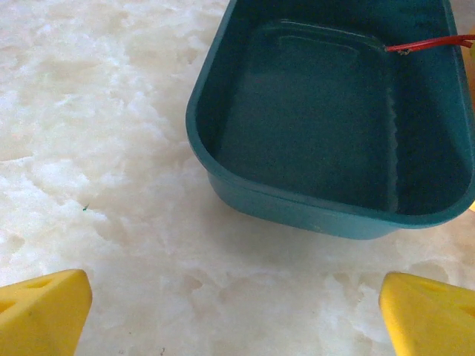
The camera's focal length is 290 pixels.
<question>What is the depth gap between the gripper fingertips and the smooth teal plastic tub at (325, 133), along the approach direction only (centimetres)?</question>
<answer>The smooth teal plastic tub at (325, 133): 16.4 cm.</answer>
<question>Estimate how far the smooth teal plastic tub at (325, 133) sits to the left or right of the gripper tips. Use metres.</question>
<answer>Roughly 0.074 m right.</answer>
